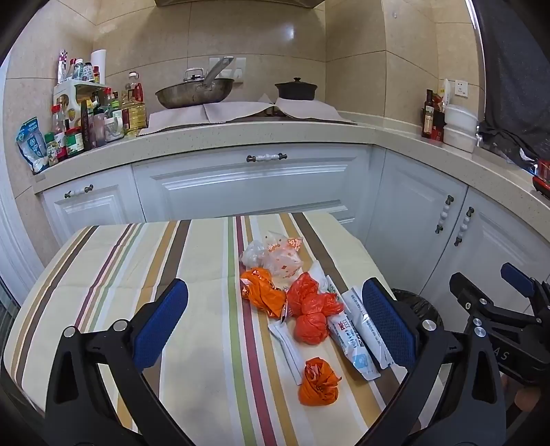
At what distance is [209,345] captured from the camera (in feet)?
0.768

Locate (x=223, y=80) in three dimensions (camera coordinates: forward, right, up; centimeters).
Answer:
(61.3, -18.6, 50.3)

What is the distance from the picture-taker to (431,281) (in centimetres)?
53.5

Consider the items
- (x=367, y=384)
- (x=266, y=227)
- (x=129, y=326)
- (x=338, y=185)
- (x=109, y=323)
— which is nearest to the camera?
(x=129, y=326)

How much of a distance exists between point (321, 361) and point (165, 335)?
0.174 meters

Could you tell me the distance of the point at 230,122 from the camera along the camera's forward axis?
0.547 meters

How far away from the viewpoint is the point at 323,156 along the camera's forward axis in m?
0.661

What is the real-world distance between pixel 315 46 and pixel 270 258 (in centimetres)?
125.4

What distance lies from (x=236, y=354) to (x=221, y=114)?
60.8cm

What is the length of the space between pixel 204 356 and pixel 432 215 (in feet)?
2.177

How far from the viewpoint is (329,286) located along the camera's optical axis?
1.011 feet

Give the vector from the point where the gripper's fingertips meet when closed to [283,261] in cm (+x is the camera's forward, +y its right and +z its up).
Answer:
(19.4, 1.1, -2.6)

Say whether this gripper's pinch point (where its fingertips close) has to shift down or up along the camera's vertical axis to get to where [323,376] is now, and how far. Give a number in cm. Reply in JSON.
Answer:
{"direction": "down", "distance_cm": 12.5}

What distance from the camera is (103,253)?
0.372 meters

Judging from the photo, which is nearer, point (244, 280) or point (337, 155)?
point (244, 280)

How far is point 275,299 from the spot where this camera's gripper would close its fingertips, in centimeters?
15.4

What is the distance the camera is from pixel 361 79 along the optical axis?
774mm

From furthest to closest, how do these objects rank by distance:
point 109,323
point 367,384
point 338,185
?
point 338,185 > point 109,323 > point 367,384

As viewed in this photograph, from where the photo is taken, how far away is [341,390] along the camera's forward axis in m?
0.180

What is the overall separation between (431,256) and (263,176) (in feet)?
1.944

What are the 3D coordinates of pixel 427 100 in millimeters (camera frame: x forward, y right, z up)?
(649, 679, 543)

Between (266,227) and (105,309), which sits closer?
(105,309)

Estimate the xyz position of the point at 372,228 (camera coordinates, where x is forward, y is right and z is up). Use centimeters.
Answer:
(81.1, 39.8, -2.8)

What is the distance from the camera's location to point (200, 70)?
64.2cm

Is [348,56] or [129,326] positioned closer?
[129,326]

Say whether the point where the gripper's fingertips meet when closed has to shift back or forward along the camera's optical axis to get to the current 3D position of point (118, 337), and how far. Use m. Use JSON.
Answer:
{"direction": "back", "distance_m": 0.075}

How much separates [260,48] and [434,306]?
1.383 m
